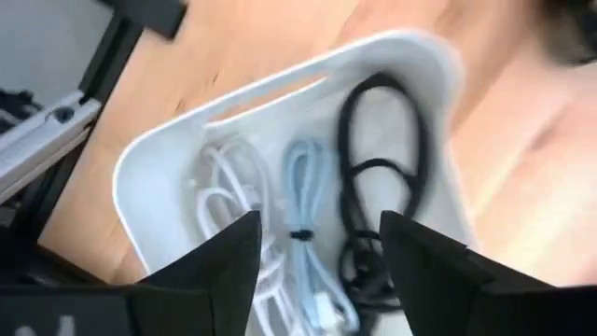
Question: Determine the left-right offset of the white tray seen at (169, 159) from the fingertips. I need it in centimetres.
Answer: Left by 8.8 centimetres.

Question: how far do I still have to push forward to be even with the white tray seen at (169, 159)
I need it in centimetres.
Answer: 7.8 centimetres.

